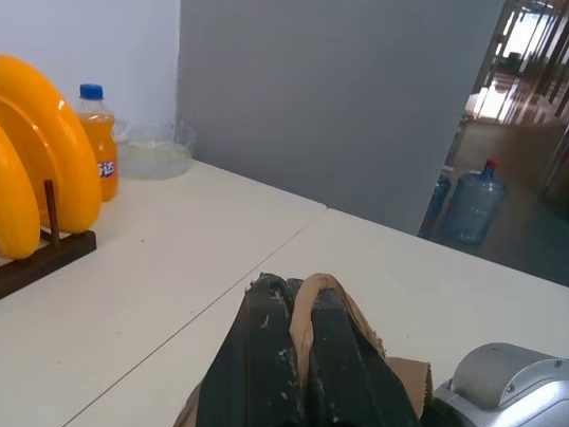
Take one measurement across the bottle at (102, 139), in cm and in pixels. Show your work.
Physical size ≈ 14.4 cm
Opposite edges: (86, 84), (117, 187)
Size in pixels = √((117 - 86)² + (187 - 84)²) = 108 px
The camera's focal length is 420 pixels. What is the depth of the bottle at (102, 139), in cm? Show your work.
Distance = focal length × physical size / size in pixels = 420 × 14.4 / 108 = 56.0 cm
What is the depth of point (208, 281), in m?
0.466
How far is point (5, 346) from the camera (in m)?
0.351
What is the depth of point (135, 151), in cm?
65.9
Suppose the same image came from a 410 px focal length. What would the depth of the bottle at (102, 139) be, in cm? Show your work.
Distance = focal length × physical size / size in pixels = 410 × 14.4 / 108 = 54.7 cm
